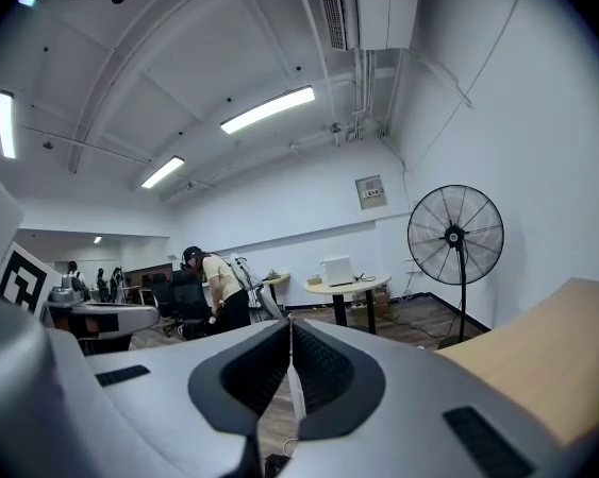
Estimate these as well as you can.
I want to know how far point 325,161 is from the camera. Report lengths in meters. Answer in a sentence.
Point 325,161 sits about 2.92m away.
Find the depth of point 238,101. Report lengths in meters. Tell me briefly.
Approximately 1.87m.
What is the range offset of point 199,165 behind point 353,124 (meters)? Tell me briefly.
by 0.63m
